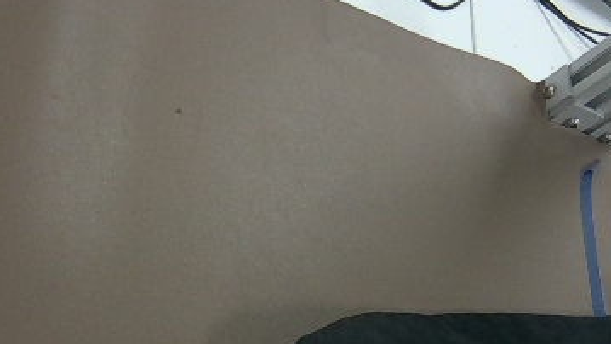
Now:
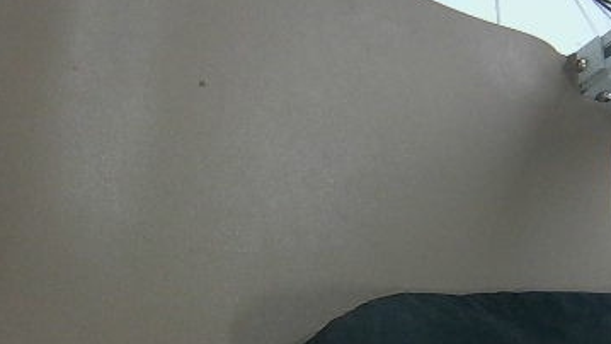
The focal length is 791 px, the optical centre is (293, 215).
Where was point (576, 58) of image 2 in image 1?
[544, 85]
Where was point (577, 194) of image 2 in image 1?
[544, 218]
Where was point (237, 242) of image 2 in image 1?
[210, 265]
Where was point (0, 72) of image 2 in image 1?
out of view
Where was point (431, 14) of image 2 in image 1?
[404, 43]
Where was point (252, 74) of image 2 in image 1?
[228, 101]
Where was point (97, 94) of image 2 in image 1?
[77, 121]
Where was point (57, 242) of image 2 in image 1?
[35, 265]
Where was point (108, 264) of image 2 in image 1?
[84, 286]
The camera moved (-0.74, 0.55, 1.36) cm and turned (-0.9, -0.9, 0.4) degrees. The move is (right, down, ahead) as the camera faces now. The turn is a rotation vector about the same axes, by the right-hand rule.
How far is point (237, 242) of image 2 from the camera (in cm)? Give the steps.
Same point in image 1: (210, 265)
Lens distortion: small
Without the rotation = (210, 265) rotated by (0.9, 0.9, -0.4) degrees = (223, 253)
Shift in x = 223 - 237 = -14 px
Pixels from centre = 223 - 293 = -70 px
Depth = (focal length × move right - pixels from centre × move ahead) / shift = (791 × (-0.74) - (-70) × 1.36) / (-14) = (-585.34 - (-95.2)) / (-14) = -490.14 / (-14) = 35.0 cm
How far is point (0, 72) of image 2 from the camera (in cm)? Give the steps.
Same point in image 1: out of view, so can't triangulate
Depth ≈ 33.1 cm
